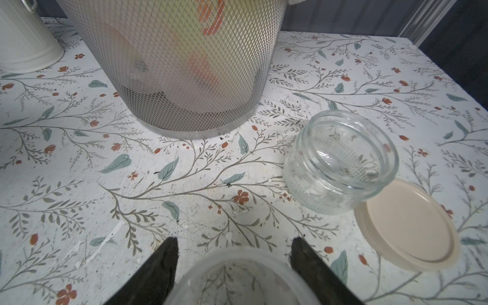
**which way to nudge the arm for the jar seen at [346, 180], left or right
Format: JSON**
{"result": "right"}

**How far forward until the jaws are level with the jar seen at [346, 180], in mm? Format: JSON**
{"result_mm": 48}

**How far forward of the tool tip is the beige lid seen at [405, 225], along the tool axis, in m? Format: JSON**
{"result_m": 0.055}

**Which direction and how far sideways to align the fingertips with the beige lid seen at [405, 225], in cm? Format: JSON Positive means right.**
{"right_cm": 16.0}

